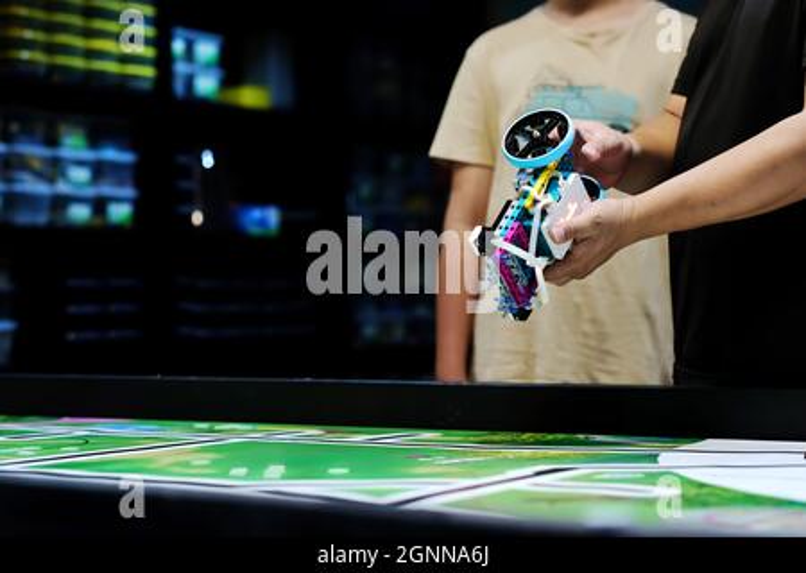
* **the blue plastic part at (552, 153) breadth:** 0.3 feet
